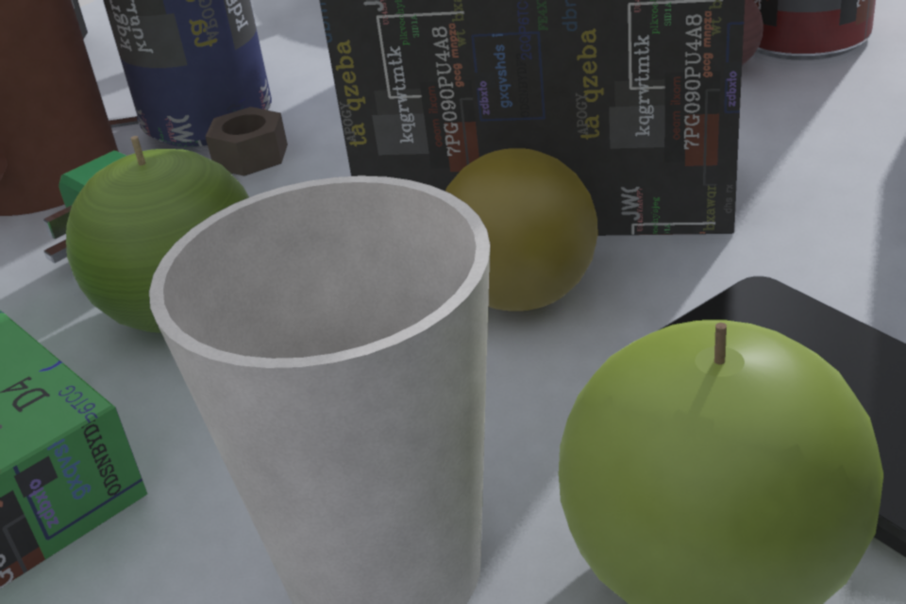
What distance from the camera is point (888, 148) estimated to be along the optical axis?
46.6 cm

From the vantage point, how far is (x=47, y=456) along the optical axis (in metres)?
0.312

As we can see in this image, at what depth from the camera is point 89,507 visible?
0.328m

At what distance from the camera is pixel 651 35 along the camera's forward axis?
384 mm

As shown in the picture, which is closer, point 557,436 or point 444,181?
point 557,436

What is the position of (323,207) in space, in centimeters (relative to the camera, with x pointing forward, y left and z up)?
(28.1, 3.3, 2.4)

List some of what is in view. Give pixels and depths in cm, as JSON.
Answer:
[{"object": "nut", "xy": [247, 141], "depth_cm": 50.0}]

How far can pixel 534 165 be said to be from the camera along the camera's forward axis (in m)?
0.372

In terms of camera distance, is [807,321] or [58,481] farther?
[807,321]

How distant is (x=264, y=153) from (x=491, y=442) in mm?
218

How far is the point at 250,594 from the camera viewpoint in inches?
12.07

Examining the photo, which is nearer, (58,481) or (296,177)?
(58,481)

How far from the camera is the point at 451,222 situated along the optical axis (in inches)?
10.47

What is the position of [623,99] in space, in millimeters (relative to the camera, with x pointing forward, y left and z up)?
(399, -61, 72)

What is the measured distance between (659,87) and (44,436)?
23.4 cm

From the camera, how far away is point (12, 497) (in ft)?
1.013

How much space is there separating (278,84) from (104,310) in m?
0.231

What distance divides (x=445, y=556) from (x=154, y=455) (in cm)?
12.7
